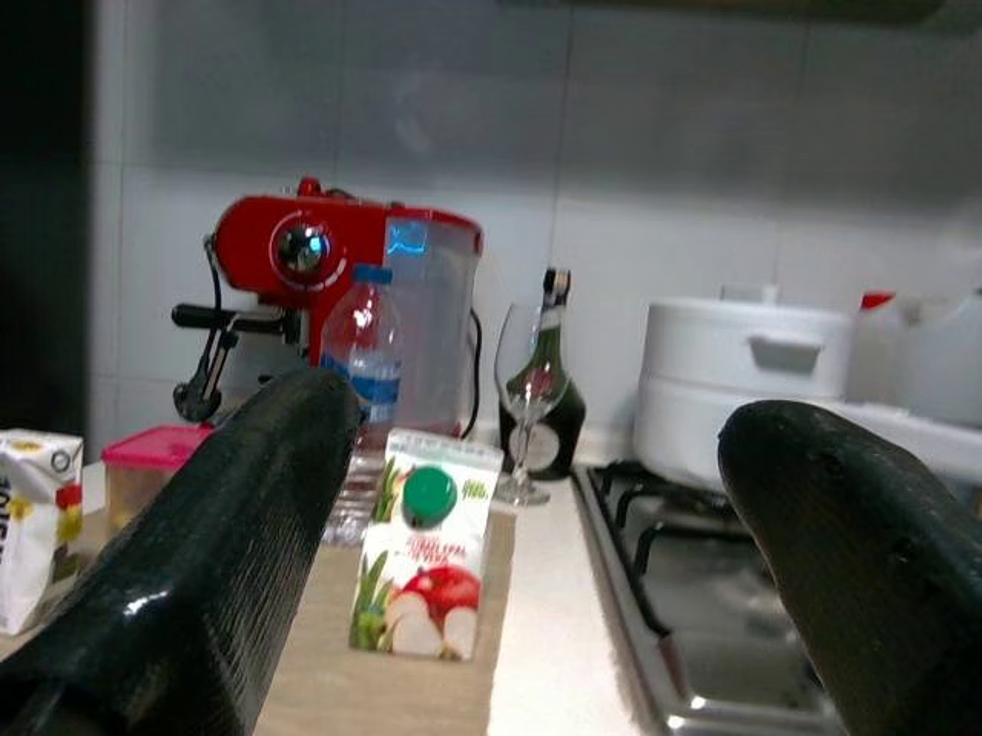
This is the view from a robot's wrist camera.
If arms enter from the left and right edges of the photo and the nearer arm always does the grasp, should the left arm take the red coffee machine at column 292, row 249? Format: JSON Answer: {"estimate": "yes"}
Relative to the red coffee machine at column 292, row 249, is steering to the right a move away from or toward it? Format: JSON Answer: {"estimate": "away from"}
